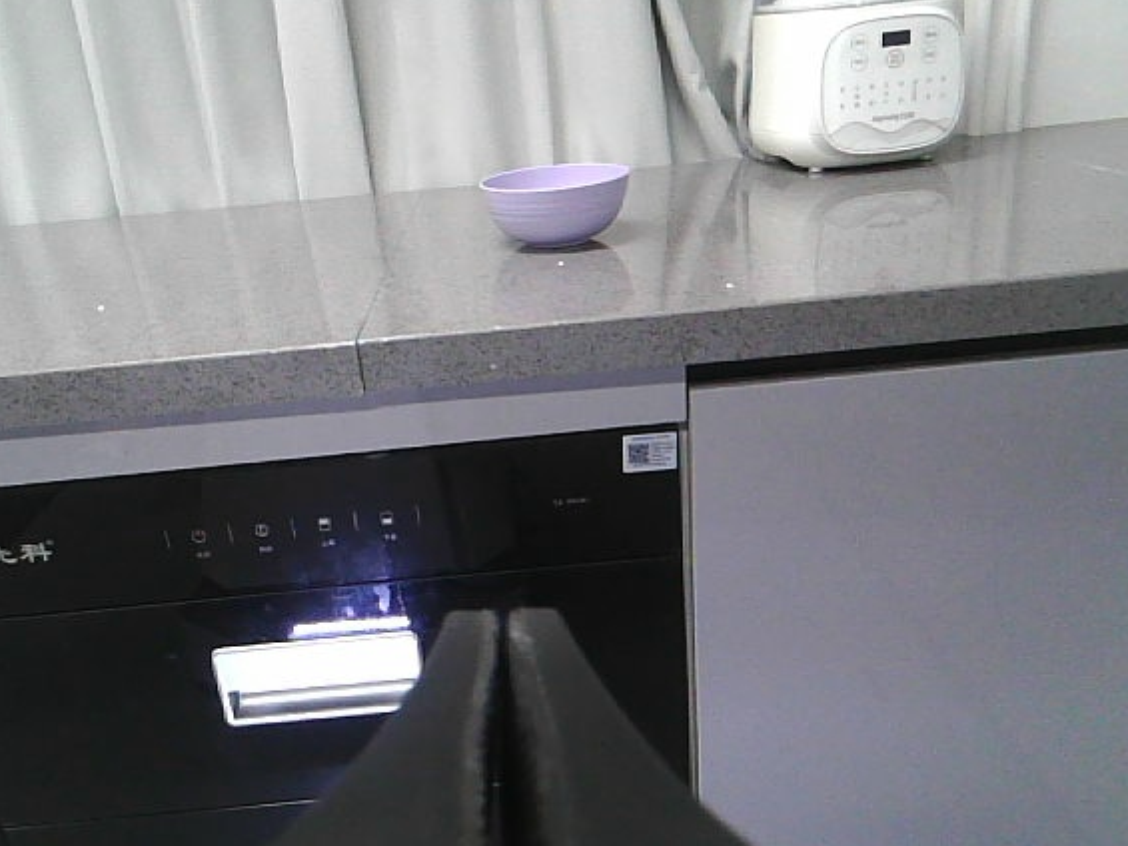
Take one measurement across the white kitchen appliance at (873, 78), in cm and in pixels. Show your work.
Actual size: about 22.0 cm
Edge pixels: (751, 78), (963, 78)
Apparent size = 963 - 751 = 212 px
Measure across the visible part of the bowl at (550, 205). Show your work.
Actual size: about 11.3 cm
Edge pixels: (488, 205), (619, 205)
Apparent size = 619 - 488 = 131 px
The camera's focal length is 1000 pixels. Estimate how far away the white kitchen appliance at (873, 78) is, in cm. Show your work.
Depth = focal length * actual size / apparent size = 1000 * 22.0 / 212 = 103.8 cm
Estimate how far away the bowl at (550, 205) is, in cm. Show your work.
Depth = focal length * actual size / apparent size = 1000 * 11.3 / 131 = 86.3 cm
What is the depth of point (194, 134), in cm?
125.3
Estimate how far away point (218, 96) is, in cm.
121.6
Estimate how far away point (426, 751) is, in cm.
8.5
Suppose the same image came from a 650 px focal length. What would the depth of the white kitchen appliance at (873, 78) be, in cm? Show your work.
Depth = focal length * actual size / apparent size = 650 * 22.0 / 212 = 67.5 cm
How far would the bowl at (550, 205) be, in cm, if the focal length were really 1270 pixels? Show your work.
Depth = focal length * actual size / apparent size = 1270 * 11.3 / 131 = 109.5 cm
